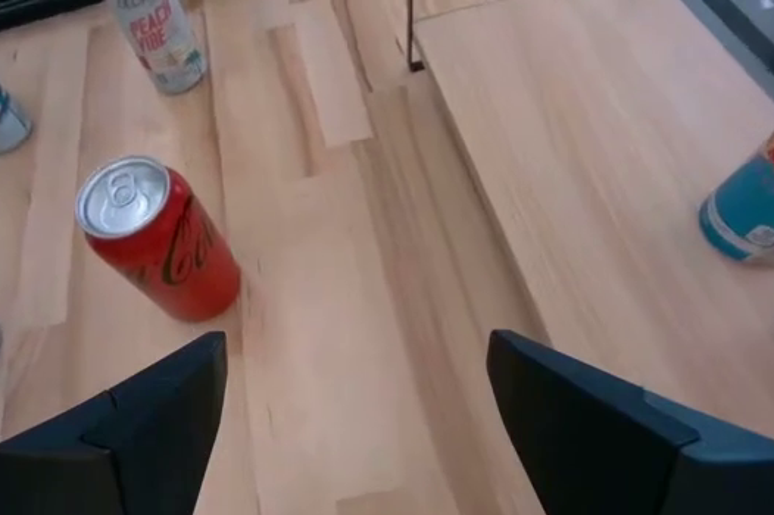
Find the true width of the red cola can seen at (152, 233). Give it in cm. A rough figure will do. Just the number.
6
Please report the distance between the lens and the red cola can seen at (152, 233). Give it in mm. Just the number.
253
